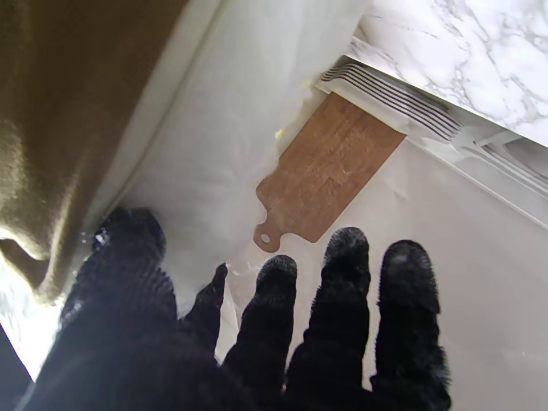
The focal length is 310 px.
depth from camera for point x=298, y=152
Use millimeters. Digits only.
601
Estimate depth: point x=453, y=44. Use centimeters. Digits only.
35.8
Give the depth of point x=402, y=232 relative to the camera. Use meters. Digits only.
0.528
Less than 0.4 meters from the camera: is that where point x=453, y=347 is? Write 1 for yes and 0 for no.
0
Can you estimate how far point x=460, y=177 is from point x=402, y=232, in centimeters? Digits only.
11.6
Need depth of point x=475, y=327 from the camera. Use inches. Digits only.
18.9
